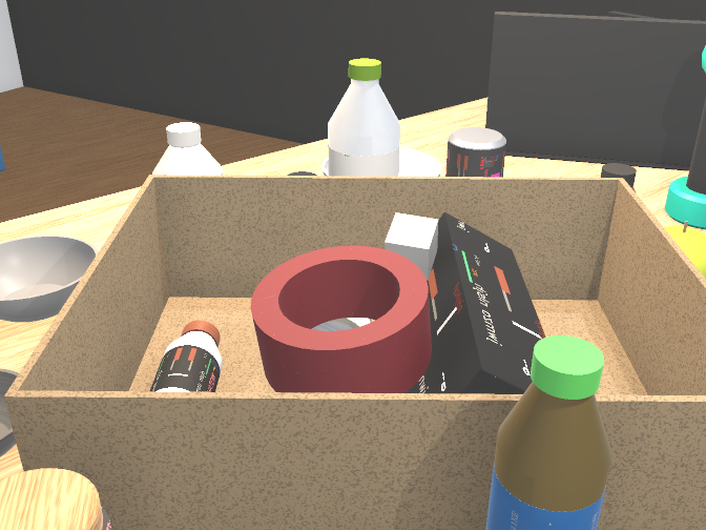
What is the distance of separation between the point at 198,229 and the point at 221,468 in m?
0.303

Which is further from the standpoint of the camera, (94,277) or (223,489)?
(94,277)

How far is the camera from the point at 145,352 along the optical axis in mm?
618

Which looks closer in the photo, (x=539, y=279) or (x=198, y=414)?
(x=198, y=414)

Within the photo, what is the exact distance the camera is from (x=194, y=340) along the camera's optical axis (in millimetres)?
558

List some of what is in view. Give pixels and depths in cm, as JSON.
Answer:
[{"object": "laptop", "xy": [599, 87], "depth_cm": 94.8}, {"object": "bottle", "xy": [553, 444], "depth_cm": 33.4}, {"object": "cube", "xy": [414, 240], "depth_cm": 55.4}]

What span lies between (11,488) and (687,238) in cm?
54.0

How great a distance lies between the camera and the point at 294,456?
15.69 inches

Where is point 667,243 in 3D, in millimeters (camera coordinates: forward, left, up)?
(539, -222, 15)

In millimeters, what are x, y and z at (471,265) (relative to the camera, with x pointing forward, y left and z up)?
(554, -86, 0)

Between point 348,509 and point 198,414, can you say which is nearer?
point 198,414

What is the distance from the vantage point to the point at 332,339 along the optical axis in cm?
43.6

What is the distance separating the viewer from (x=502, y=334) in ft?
1.589

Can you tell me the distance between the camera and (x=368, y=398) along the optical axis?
15.01 inches

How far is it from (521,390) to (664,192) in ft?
1.915

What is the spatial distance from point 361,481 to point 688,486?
0.571 ft

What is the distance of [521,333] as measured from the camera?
0.502m

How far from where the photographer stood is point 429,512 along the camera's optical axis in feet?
1.367
